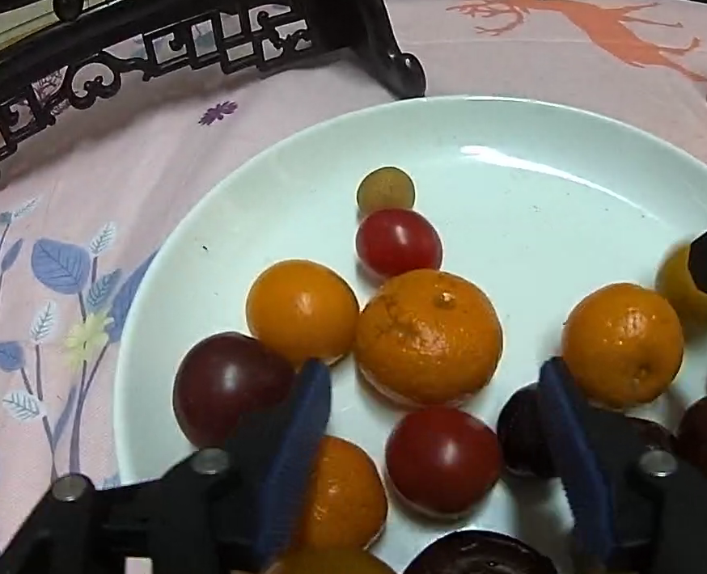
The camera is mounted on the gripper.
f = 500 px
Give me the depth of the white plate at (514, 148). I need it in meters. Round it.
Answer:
0.22 m
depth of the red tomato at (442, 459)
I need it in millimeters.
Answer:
121 mm
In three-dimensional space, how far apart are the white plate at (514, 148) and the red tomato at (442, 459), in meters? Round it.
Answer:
0.16 m
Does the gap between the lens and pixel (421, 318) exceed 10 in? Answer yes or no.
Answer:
no
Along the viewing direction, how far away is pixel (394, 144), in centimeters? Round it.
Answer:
22 cm
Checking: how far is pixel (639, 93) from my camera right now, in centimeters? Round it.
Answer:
28 cm
